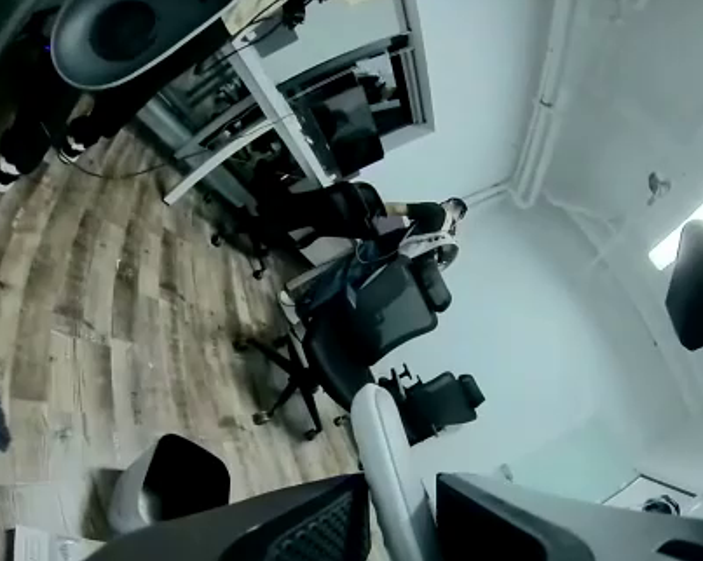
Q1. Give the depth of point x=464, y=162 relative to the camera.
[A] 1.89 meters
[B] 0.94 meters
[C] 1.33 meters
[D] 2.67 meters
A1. D

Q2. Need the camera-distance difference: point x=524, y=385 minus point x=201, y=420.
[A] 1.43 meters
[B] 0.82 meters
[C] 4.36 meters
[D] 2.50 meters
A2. A

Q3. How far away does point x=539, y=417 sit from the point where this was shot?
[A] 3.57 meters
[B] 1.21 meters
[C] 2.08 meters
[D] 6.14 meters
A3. C

